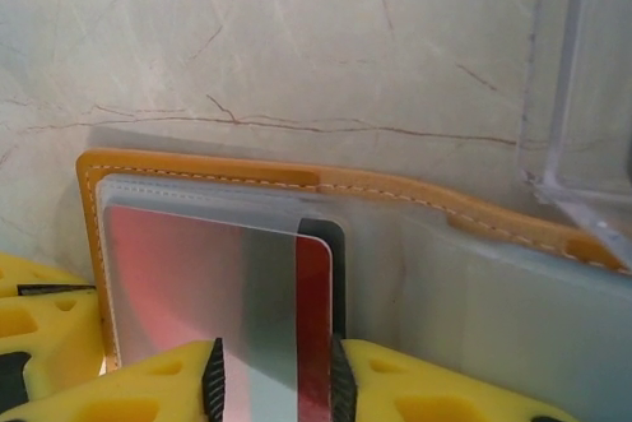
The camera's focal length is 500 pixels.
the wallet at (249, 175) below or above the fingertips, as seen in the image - above
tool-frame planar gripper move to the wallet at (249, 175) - 0.2 inches to the left / 1.1 inches up
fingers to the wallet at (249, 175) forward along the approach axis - 0.9 inches
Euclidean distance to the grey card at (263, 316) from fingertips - 0.4 inches
